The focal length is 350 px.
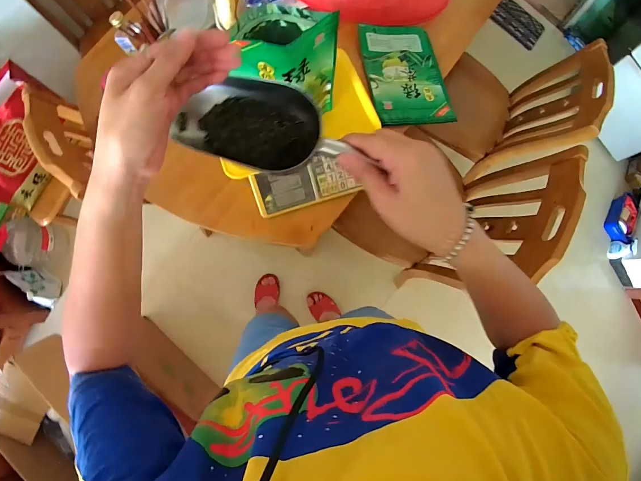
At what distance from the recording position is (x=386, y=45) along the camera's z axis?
0.725 meters

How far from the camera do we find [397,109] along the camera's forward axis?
703 millimetres

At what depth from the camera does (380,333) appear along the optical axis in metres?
0.402

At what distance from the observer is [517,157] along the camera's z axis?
2.806ft

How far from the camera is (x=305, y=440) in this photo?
22.7 centimetres

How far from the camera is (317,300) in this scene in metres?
1.373

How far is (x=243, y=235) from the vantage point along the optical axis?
686mm

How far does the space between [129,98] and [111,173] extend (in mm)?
54

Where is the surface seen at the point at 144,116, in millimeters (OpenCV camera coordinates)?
(-112, -83, 195)

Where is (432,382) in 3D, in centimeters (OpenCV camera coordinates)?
(10.0, 11.9, 26.9)

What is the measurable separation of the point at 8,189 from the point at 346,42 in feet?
3.876

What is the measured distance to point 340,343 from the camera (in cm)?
39.7

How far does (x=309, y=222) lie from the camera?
684 millimetres

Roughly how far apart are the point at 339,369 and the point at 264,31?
418 millimetres

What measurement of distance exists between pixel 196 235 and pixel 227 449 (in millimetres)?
1316

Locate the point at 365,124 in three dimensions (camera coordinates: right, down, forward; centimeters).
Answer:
(8.7, -21.3, 61.0)
